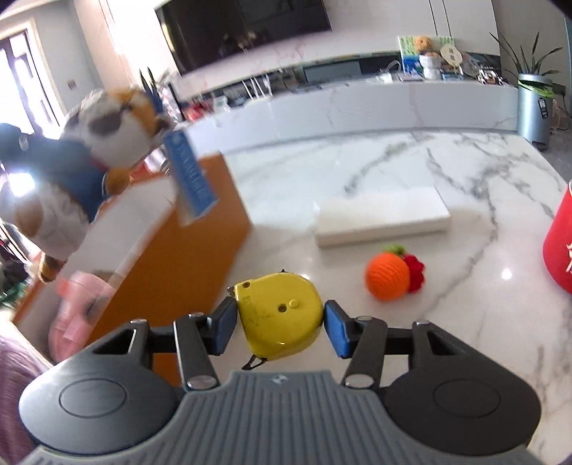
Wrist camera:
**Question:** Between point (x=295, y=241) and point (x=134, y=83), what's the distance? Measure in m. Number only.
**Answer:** 2.561

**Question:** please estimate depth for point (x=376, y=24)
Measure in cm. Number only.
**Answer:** 121.2

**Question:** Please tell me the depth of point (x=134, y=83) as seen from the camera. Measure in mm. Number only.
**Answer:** 1900

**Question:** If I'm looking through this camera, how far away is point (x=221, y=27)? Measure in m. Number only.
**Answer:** 1.384

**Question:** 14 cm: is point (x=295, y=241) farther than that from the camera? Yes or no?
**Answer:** Yes.

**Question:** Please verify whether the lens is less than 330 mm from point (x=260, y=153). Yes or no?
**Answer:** No.

